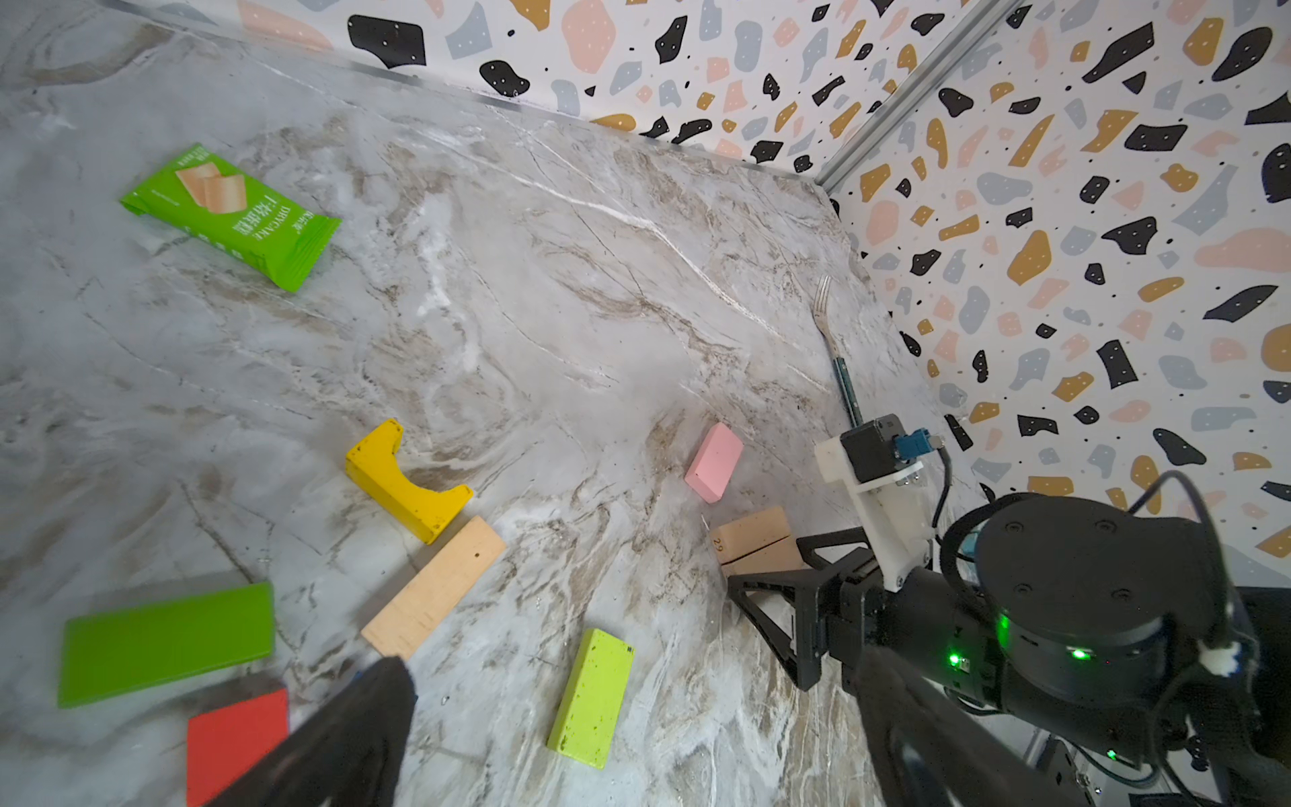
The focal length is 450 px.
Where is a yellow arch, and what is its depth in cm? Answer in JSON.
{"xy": [400, 485], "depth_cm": 23.2}
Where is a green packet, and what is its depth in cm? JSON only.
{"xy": [230, 212], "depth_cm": 25.2}
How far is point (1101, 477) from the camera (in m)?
0.590
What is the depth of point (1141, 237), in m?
0.531
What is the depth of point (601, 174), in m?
0.457
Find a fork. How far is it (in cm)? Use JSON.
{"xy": [836, 359], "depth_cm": 54.1}
